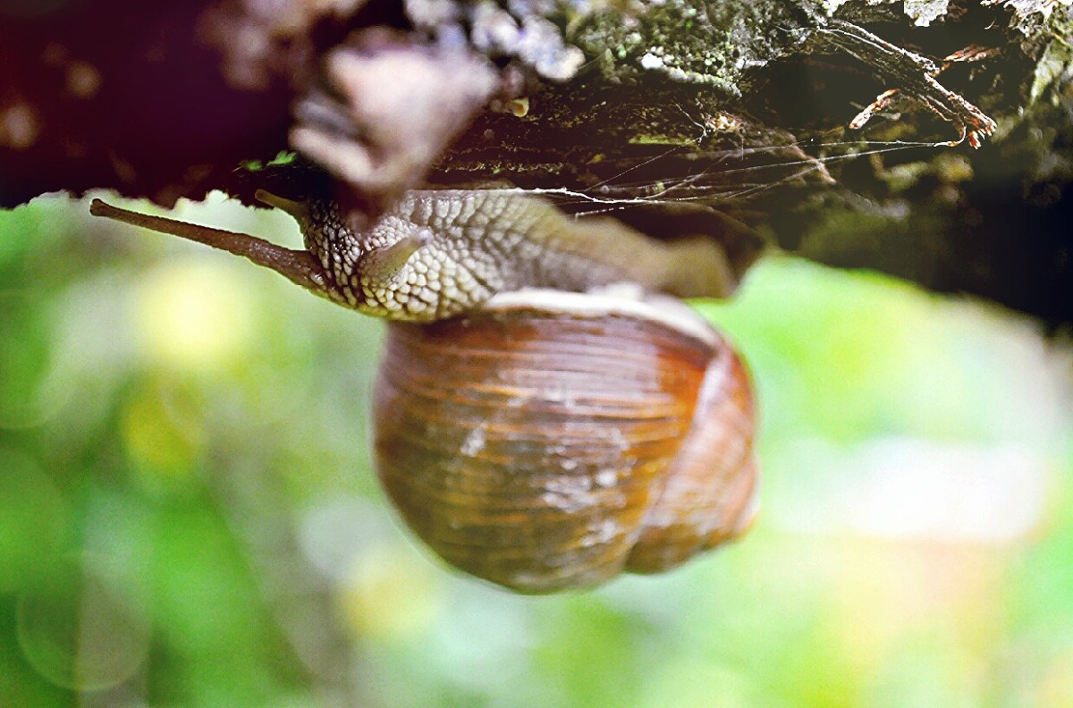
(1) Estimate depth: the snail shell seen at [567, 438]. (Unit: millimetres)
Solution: approx. 112 mm
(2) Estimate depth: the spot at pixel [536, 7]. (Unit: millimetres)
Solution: approx. 73 mm
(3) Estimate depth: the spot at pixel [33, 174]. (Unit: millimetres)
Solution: approx. 73 mm
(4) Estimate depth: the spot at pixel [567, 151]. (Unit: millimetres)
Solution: approx. 81 mm
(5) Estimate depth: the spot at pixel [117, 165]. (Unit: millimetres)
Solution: approx. 73 mm
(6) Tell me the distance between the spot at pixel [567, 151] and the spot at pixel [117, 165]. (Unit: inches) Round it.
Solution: approx. 1 in
